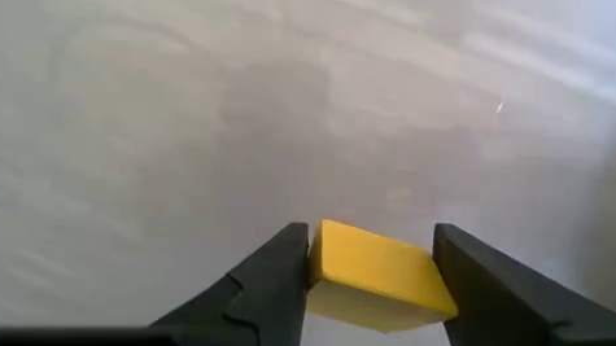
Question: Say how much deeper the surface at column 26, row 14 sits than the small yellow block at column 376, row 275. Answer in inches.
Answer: 2.1 inches

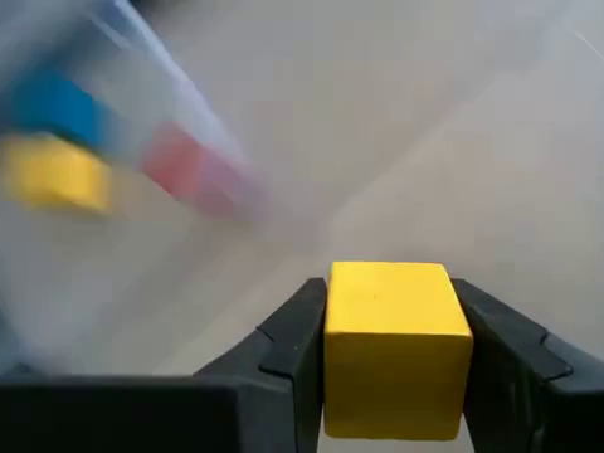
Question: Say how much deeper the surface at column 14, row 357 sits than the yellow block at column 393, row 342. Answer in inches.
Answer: 6.7 inches

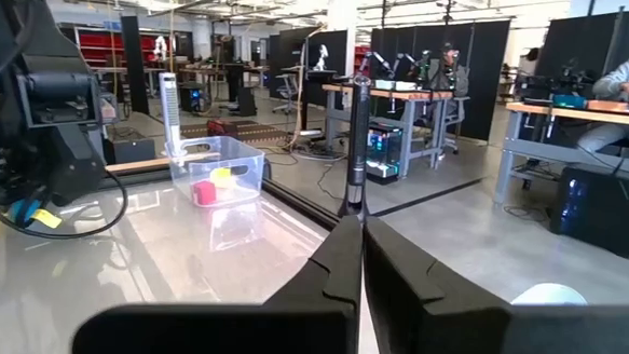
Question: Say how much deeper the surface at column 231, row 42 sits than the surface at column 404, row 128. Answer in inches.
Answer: 53.5 inches

